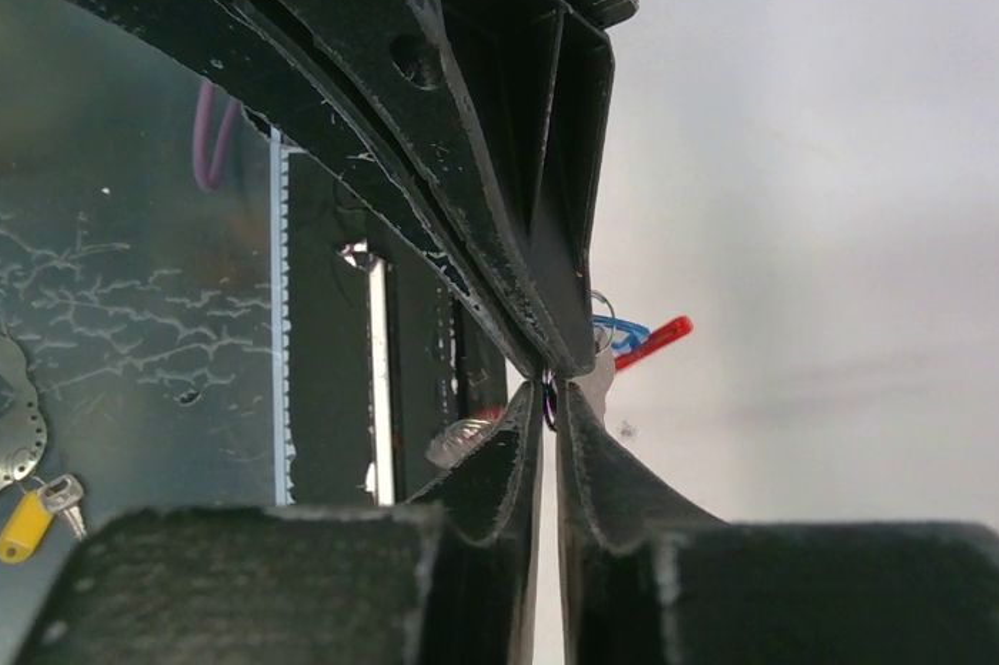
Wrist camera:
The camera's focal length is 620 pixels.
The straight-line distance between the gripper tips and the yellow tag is 17.6 inches.
